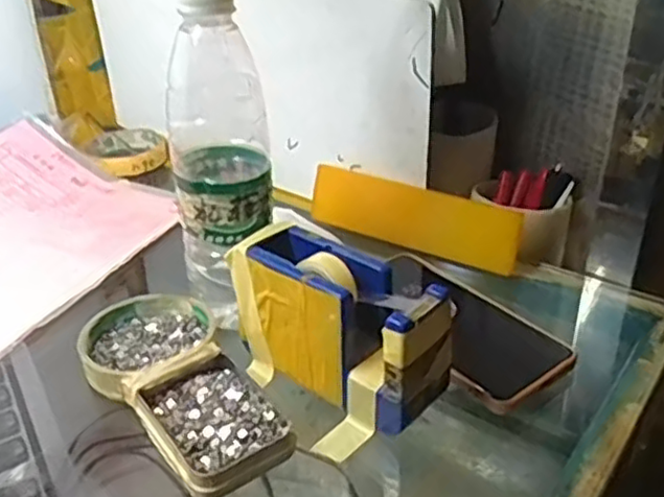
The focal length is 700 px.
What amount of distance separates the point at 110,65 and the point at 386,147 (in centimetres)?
38.1

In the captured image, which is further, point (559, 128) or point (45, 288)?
point (559, 128)

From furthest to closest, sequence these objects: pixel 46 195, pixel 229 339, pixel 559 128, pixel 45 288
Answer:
pixel 46 195
pixel 559 128
pixel 45 288
pixel 229 339

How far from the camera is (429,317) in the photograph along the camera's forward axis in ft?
1.221

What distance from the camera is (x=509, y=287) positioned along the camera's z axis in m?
0.565

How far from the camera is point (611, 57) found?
53.8 centimetres

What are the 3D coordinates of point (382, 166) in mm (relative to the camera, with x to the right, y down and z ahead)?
(43, -70, 593)

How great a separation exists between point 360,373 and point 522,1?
0.375 m

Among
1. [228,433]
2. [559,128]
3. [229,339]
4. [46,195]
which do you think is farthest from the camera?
[46,195]

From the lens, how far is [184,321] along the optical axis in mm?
478

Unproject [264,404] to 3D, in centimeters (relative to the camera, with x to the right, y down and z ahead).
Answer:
(-3.9, 9.0, 40.5)

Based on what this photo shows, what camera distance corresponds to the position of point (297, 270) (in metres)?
0.397

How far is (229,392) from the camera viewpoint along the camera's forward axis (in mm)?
417

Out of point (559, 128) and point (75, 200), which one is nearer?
point (559, 128)

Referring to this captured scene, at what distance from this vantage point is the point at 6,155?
682 millimetres

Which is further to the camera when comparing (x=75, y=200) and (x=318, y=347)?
(x=75, y=200)

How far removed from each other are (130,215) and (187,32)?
0.951 feet

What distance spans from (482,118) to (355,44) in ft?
0.499

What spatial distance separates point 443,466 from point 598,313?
186mm

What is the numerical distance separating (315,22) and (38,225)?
0.305m

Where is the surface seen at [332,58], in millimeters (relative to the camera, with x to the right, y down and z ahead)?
(0, -160, 586)

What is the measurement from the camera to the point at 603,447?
1.272 feet

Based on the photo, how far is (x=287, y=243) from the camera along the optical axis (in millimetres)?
443
